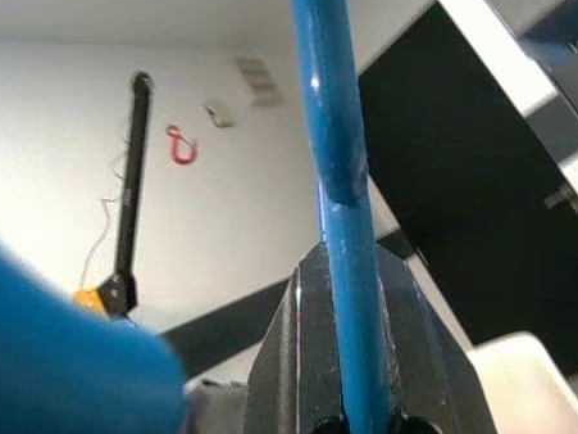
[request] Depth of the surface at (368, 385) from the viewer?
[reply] Around 69 millimetres
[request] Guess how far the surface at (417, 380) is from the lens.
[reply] Around 71 millimetres
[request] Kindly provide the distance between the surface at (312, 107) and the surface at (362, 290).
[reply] Around 24 millimetres
